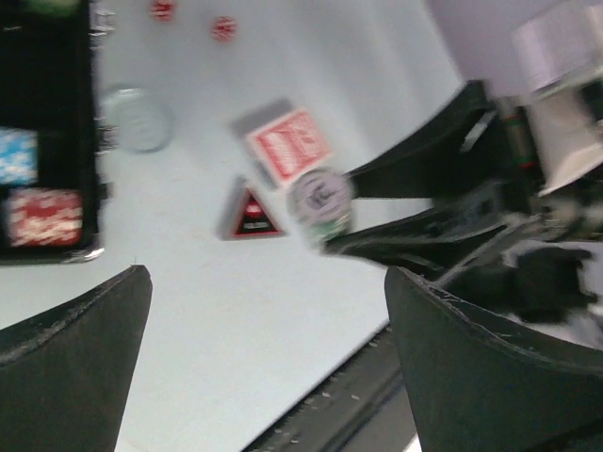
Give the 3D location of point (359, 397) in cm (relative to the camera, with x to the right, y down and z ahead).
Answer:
(6.1, 18.5, 43.8)

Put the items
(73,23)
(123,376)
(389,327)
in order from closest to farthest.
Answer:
(123,376)
(73,23)
(389,327)

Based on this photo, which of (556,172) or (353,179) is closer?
(556,172)

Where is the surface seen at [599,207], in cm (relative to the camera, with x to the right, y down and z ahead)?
(16.4, -1.0, 23.4)

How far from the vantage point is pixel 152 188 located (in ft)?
1.174

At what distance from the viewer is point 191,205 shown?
37.7 centimetres

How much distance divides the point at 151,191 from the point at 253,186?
105mm

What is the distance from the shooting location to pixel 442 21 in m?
0.735

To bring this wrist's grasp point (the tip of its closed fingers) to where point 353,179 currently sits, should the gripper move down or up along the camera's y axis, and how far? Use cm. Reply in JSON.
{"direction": "up", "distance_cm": 5.0}

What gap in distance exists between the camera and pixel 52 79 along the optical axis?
0.306m

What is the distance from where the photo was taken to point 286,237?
432 mm

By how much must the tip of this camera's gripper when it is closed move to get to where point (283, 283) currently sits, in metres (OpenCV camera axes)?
(-0.006, 0.042, 0.269)

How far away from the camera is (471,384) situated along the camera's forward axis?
0.087 meters

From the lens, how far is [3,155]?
25.4 cm

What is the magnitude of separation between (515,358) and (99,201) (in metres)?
0.290

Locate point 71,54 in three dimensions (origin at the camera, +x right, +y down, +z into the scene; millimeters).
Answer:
(-186, -139, 312)

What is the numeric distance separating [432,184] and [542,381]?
0.232 meters

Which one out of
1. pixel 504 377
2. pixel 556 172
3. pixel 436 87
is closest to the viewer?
pixel 504 377

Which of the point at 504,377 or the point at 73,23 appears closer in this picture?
the point at 504,377

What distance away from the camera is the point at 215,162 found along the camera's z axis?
40.2 centimetres

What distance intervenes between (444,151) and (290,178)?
0.202 m

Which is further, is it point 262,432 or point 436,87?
point 436,87

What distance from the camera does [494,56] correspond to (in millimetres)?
721

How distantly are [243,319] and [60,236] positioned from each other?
179 millimetres

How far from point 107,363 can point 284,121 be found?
370 millimetres

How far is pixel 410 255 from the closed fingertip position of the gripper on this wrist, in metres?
0.142

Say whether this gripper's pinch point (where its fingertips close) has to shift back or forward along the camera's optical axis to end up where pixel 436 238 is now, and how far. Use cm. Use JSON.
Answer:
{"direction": "forward", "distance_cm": 8.4}
